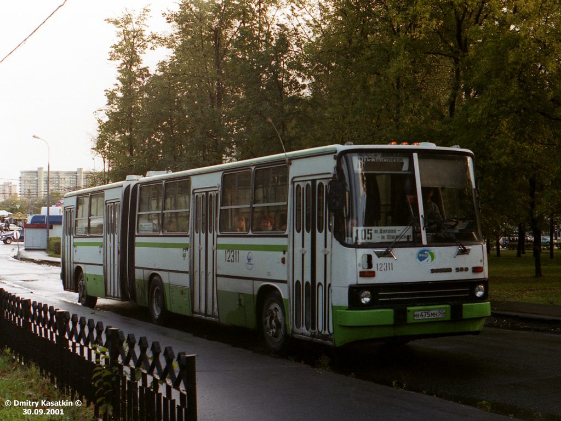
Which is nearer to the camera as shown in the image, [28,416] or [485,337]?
[28,416]

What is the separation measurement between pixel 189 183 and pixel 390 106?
12.2 metres

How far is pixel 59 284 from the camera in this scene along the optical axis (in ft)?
84.7

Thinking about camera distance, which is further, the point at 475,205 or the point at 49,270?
the point at 49,270

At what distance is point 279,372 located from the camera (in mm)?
8477

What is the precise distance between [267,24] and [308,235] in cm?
2828

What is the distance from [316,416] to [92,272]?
12591mm

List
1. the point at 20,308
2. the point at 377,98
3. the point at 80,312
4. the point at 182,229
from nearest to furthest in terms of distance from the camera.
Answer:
1. the point at 20,308
2. the point at 182,229
3. the point at 80,312
4. the point at 377,98

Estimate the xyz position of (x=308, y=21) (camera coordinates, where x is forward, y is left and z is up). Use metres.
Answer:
(37.47, -1.51, 10.29)

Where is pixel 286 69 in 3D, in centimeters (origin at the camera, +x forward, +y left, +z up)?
(3375, -28, 693)

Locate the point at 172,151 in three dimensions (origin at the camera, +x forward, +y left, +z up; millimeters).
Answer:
(40969, 6417, 3543)

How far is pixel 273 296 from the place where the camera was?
10352mm

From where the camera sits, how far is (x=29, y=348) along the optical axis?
26.6ft

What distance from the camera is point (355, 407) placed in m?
6.58

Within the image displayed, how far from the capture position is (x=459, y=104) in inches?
931

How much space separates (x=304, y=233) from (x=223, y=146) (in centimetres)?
2675

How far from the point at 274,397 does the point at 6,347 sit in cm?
412

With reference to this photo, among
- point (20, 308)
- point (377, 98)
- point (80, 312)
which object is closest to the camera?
point (20, 308)

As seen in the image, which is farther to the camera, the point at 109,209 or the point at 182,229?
the point at 109,209

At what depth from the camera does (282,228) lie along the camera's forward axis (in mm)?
10141

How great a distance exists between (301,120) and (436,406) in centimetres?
2776

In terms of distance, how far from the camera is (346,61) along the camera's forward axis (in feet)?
81.9

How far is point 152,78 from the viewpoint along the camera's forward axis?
137 ft
